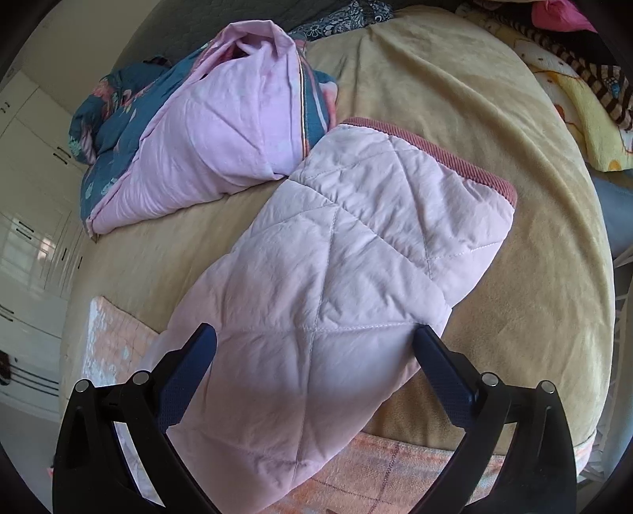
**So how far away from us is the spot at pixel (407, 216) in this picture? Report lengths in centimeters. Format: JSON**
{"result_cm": 11.0}

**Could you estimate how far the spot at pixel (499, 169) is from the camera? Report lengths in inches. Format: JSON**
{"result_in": 4.4}

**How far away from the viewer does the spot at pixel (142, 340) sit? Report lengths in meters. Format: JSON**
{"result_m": 0.236}

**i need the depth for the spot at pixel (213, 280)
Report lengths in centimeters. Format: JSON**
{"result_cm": 16.8}

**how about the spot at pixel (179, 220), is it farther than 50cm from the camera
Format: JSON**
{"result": false}

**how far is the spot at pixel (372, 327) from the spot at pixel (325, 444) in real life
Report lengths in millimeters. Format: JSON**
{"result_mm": 62}

